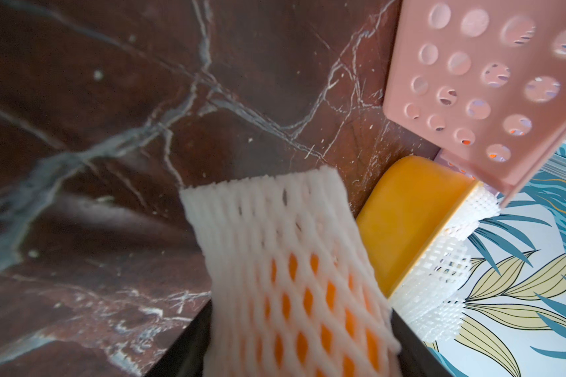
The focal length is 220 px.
(1) Estimate the left/right move needed to align the gripper with the yellow bowl @ <408, 213>. [inches] Number only. Count right as positive.
Solution: 3.8
(2) Please estimate how far the yellow bowl @ <408, 213> lies ahead of the gripper tips along its pointing axis. [inches] Number only.
Solution: 3.6
